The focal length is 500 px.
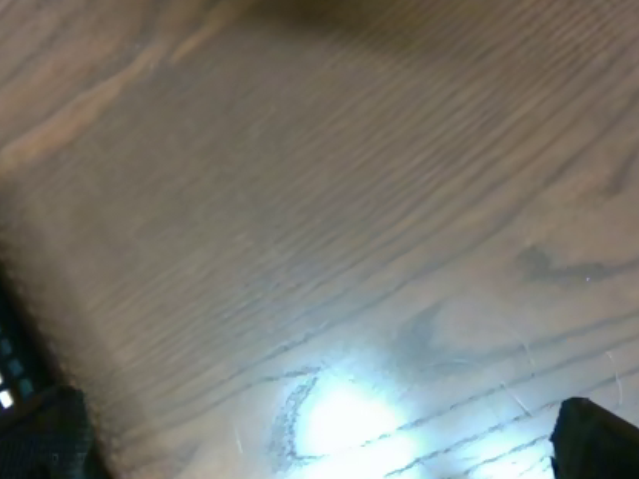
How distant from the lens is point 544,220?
0.248m

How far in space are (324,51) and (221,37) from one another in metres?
0.054

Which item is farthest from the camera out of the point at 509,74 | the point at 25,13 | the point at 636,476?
the point at 25,13

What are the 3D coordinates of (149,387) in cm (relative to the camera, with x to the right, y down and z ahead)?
(-9.8, 8.5, 28.4)

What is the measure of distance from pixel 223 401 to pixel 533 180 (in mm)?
203

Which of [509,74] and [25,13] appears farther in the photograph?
[25,13]

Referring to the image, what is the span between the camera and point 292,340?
27.1cm

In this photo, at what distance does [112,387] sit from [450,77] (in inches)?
9.91

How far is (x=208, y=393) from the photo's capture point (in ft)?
0.920

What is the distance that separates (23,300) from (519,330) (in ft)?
0.911

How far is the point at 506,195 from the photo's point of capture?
0.817 feet

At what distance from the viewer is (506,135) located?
9.67 inches

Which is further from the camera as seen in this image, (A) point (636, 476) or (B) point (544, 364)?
(B) point (544, 364)

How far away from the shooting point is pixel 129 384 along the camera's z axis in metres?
0.286

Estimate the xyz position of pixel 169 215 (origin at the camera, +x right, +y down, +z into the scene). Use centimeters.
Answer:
(-8.1, -1.3, 27.1)

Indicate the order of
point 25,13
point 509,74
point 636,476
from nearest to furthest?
point 636,476 → point 509,74 → point 25,13

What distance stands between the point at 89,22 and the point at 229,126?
3.69 inches

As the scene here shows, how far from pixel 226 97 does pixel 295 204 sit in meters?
0.066

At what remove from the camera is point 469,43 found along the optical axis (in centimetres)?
24.3

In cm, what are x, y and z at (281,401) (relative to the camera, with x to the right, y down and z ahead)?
(-2.1, 9.0, 27.6)

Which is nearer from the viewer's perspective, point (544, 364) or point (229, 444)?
point (544, 364)

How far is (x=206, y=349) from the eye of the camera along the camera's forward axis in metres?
0.277

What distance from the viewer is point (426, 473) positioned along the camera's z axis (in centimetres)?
27.1
